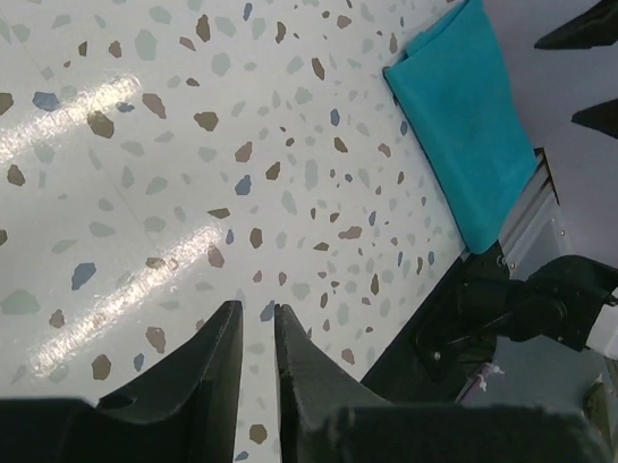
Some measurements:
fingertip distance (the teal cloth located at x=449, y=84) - 42.8 centimetres.
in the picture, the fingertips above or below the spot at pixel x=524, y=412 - Above.
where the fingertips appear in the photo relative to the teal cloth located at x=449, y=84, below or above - Below.
